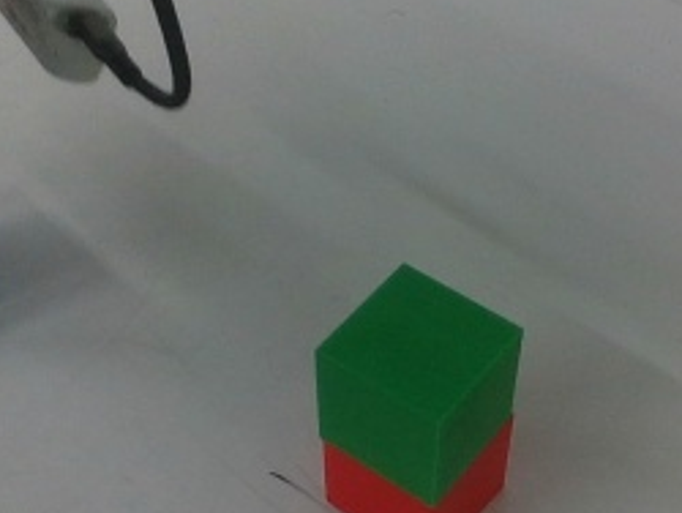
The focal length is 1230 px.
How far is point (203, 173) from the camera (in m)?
0.596
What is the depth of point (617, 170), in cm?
60.7
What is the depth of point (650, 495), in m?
0.481
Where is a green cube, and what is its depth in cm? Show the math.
Position in the image: (418, 358)
Opposite edges: (364, 461), (467, 297)
Size in pixels = √((467 - 364)² + (461 - 297)²) = 194 px
Physical size ≈ 6.7 cm
Distance from the camera = focal length · physical size / size in pixels = 1230 · 6.7 / 194 = 42.5 cm
